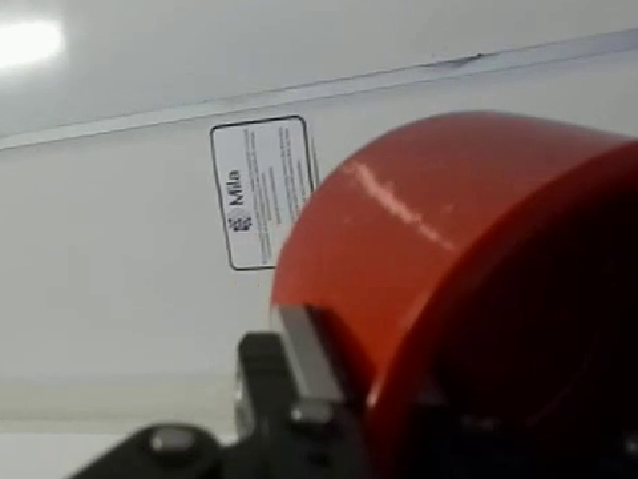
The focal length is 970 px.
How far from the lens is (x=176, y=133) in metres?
1.525

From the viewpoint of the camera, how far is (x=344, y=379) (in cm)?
14.5

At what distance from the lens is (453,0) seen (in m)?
1.290

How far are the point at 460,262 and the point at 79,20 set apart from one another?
1.421 meters

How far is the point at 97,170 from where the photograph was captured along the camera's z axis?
5.268ft

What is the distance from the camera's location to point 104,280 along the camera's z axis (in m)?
1.690

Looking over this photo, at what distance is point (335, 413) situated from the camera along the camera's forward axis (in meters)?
0.131

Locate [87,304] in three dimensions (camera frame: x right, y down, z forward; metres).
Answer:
(-0.419, 0.117, 1.724)

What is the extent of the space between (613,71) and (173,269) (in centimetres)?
74.0

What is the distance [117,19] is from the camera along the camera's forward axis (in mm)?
1437

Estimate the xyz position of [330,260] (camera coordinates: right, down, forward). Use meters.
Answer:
(0.002, 0.004, 0.172)

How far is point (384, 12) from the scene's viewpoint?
131.7cm

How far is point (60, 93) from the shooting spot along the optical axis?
4.995 feet

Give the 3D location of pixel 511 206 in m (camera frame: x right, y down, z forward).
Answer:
(0.025, -0.004, 0.139)

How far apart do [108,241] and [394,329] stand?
1.562m
